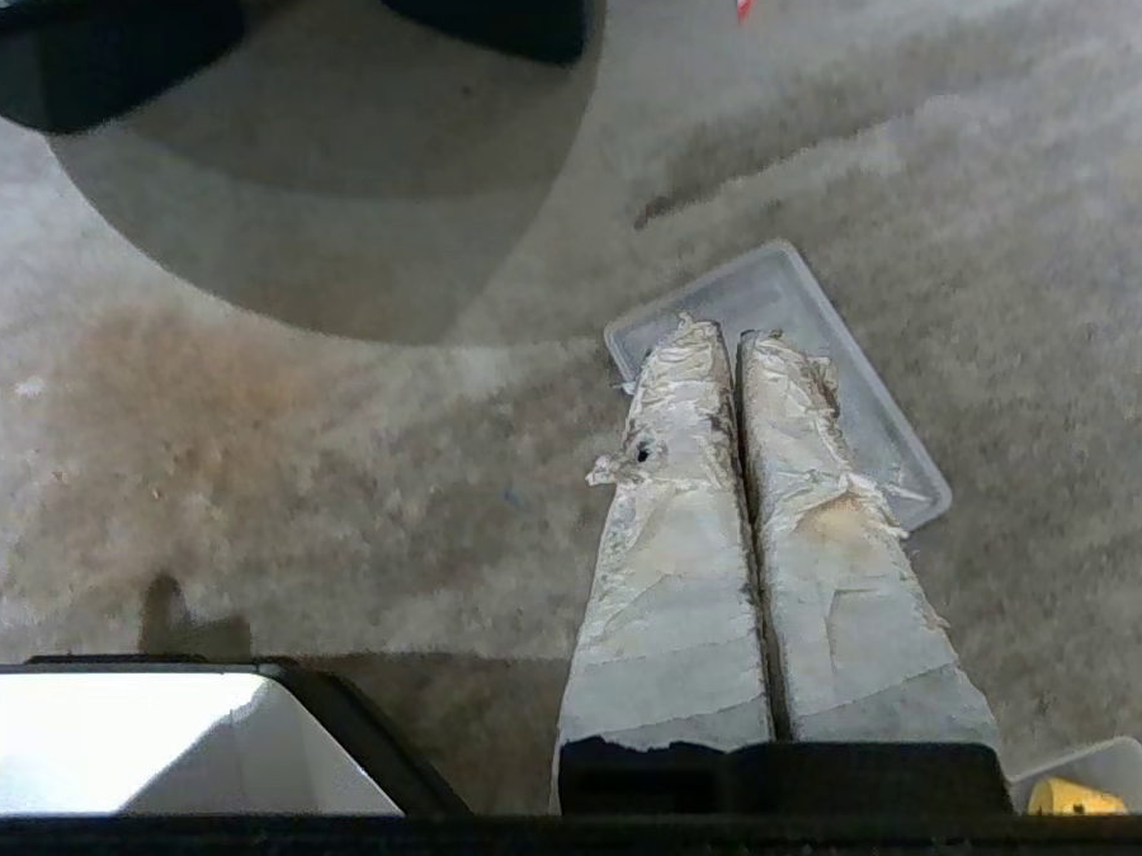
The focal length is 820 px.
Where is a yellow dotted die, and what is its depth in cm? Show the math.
Position in the image: (1058, 794)
Edges: (1030, 796), (1114, 796)
Apparent size = 1114 − 1030 = 84 px
Real size ≈ 5.3 cm
Distance from the camera = focal length × real size ÷ apparent size = 820 × 5.3 ÷ 84 = 51.7 cm
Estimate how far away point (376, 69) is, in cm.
82.7
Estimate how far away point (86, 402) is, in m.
0.734
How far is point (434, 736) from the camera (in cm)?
62.8
